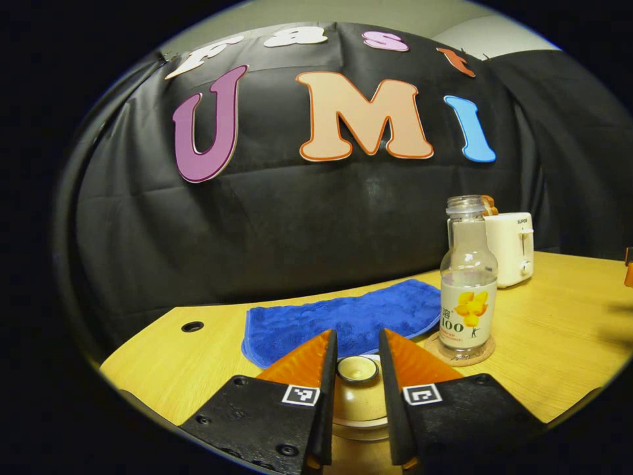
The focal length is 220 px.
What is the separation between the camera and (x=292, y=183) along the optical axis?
462 millimetres

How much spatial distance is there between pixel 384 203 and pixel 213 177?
1.388 ft

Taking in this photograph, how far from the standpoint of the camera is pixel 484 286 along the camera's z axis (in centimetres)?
14.0

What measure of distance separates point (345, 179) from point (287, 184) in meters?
0.132

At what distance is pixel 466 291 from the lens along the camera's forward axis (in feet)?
0.487

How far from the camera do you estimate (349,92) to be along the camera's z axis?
0.411m

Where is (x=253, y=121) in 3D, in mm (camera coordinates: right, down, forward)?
(-170, -318, 433)

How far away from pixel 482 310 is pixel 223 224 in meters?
0.517

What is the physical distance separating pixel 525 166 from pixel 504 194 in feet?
0.764

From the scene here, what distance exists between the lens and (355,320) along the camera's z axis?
0.276 metres

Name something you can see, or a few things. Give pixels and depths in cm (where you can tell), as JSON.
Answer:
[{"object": "round coaster", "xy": [459, 356], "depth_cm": 15.5}, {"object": "wooden table", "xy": [569, 330]}, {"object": "water bottle", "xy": [467, 284]}, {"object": "teacup lid", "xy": [358, 389], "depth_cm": 8.9}, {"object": "blue cloth", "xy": [345, 316], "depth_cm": 28.9}]

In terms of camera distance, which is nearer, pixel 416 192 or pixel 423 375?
pixel 423 375

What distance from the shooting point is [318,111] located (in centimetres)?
40.9

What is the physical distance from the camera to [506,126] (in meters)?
0.441

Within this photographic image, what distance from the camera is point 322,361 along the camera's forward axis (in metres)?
0.098

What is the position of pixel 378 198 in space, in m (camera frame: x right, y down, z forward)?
(0.144, -0.104, 0.472)

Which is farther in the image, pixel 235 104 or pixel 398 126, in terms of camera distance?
pixel 398 126
